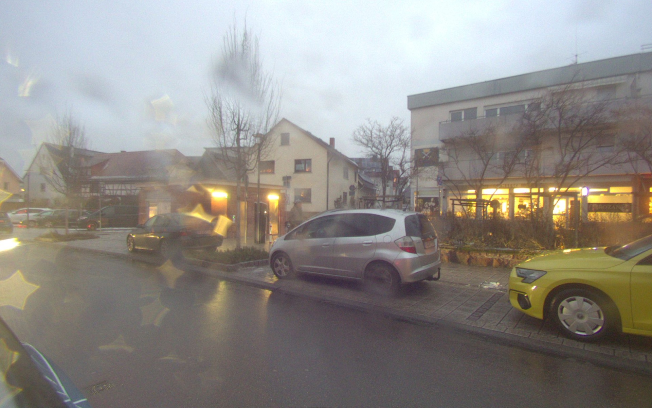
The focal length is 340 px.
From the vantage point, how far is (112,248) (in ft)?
45.6

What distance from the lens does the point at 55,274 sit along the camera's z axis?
8.13 metres

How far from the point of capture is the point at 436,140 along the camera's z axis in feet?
84.6

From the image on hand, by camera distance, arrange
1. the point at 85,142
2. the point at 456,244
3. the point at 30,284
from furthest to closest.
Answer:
the point at 85,142
the point at 456,244
the point at 30,284

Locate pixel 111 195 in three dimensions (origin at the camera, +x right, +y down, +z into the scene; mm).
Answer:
(-30943, -1077, 50132)

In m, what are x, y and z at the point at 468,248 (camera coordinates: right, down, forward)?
(3.89, 1.16, 8.92)

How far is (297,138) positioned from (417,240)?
87.8 feet

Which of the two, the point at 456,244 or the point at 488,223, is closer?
the point at 456,244

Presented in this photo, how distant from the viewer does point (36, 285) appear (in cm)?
688

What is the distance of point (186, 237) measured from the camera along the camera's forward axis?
10.4 m

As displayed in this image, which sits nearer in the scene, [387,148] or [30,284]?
[30,284]

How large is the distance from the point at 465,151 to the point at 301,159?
45.9ft

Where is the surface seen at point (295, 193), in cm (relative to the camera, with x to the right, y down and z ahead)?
(-239, -87, 3183)

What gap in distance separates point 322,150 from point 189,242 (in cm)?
2142

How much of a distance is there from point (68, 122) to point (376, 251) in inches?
782

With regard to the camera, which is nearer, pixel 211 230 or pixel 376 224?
pixel 376 224

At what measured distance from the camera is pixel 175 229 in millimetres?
10354

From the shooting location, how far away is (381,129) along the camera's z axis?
11.6 m

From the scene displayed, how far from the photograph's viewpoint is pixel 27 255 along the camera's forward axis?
39.6ft

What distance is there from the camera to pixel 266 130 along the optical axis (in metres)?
9.98

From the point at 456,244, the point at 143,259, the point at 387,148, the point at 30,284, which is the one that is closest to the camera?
the point at 30,284

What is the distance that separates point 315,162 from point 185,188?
47.8 ft

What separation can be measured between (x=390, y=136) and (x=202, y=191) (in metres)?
9.96
